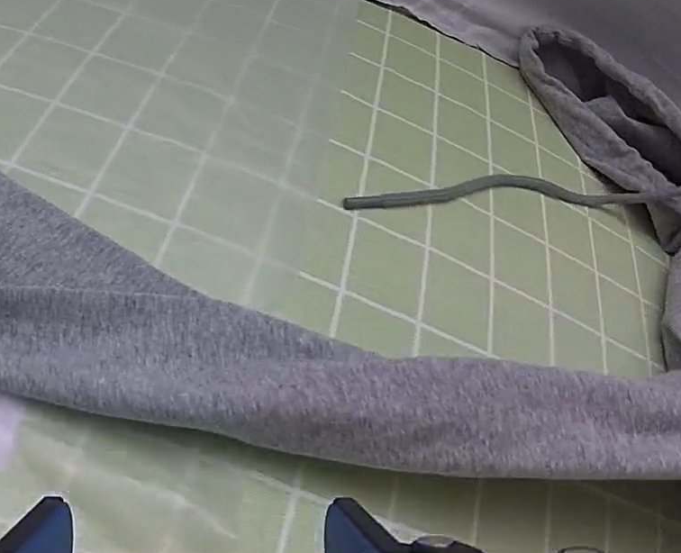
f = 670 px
Report the depth value at the point at [185, 367]. (Unit: inches)
8.9in.

I'm wondering how far the point at [67, 285] is from the point at [282, 298]. (Unit: inches)
3.5in.

The point at [67, 285] vs the point at [282, 298]: is the first one nearer the camera? True or false?
True.

how far away is the point at [121, 192] from the camera in this shot
(Unit: inches)
10.9in.

which one is more distant the point at [380, 433] or the point at [559, 528]
The point at [559, 528].

camera to the point at [373, 482] distance pls
(Unit: inches)
9.7in.

Between the point at [185, 367] and the point at [559, 528], how far is it? (Unit: inches)
7.0in.

The point at [373, 482] and the point at [380, 433]: distance? (Unit: inches)
1.1in.

